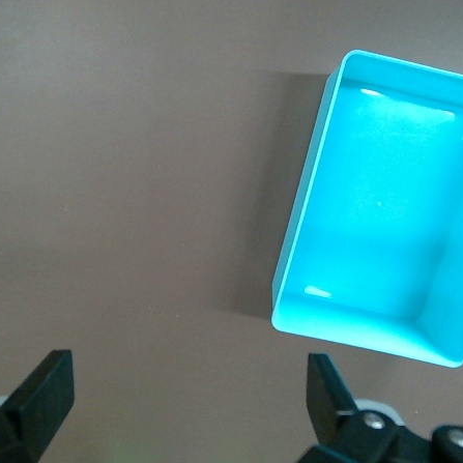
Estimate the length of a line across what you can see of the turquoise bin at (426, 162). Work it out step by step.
Real span ≈ 31.8 cm
Opposite edges: (375, 349), (449, 73)
Apparent span = √((449 - 375)² + (349 - 73)²) = 286 px
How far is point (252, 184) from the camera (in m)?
0.54
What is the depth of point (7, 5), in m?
0.49
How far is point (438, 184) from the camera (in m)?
0.53
